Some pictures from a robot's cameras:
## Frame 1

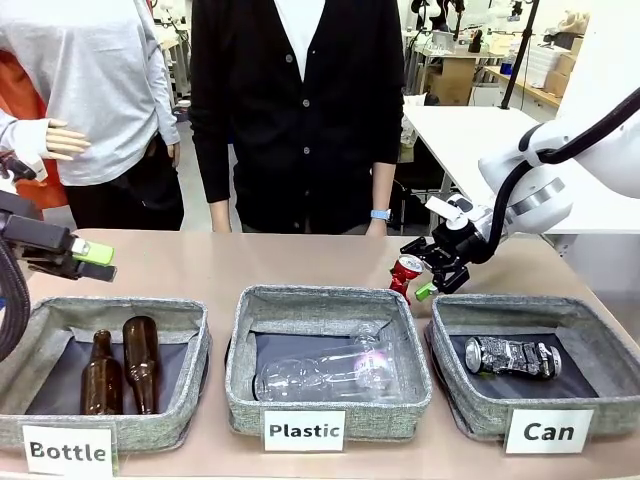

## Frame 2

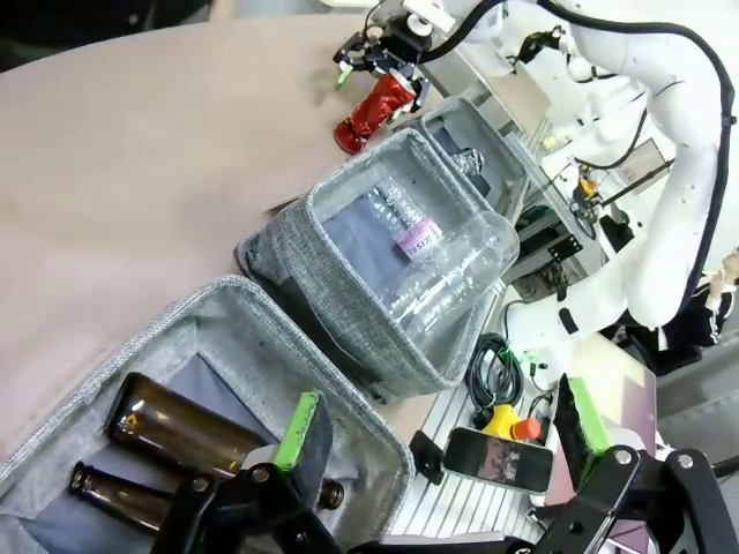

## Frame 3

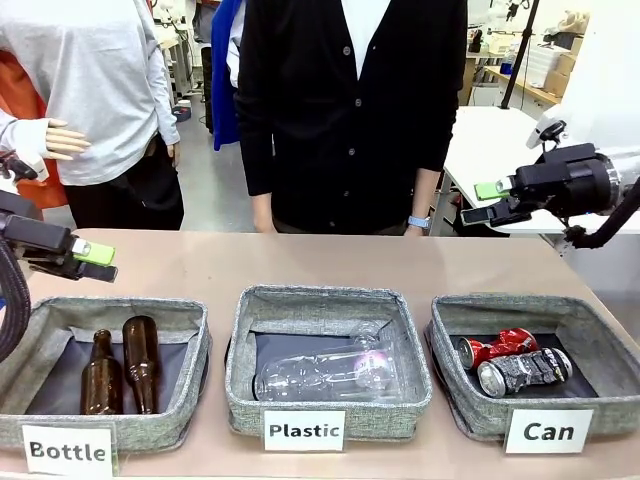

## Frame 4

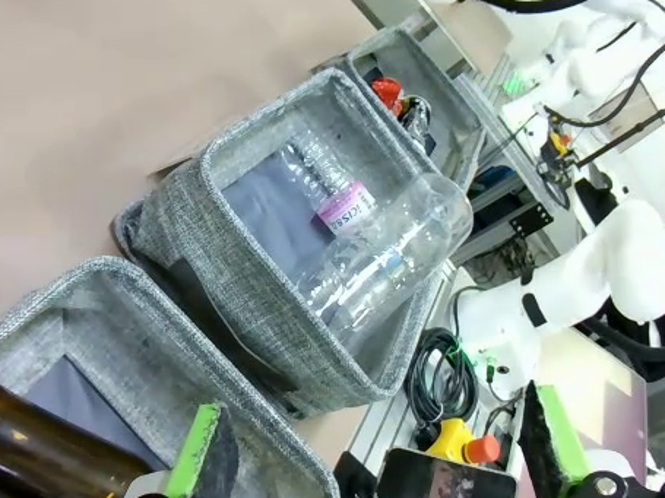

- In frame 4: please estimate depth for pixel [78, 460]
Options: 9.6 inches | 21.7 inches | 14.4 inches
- 9.6 inches
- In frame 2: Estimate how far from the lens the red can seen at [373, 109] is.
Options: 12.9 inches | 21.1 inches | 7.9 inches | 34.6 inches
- 21.1 inches
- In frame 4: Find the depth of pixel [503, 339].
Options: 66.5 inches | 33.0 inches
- 33.0 inches
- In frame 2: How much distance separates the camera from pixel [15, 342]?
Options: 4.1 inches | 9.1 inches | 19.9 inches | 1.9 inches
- 9.1 inches
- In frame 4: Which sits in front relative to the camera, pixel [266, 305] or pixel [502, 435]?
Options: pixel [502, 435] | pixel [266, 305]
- pixel [266, 305]
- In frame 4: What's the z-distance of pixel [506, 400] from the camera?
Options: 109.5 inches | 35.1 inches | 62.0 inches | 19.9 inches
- 35.1 inches
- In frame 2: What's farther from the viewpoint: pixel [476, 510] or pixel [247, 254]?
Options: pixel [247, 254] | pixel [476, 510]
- pixel [476, 510]
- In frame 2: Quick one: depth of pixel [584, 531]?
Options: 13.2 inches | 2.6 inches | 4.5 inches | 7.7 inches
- 2.6 inches
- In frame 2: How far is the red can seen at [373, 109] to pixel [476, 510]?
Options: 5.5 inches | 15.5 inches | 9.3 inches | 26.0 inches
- 26.0 inches
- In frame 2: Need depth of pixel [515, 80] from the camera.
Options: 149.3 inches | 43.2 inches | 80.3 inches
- 80.3 inches
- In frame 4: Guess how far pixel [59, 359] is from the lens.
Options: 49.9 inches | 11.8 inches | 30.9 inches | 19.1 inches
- 11.8 inches
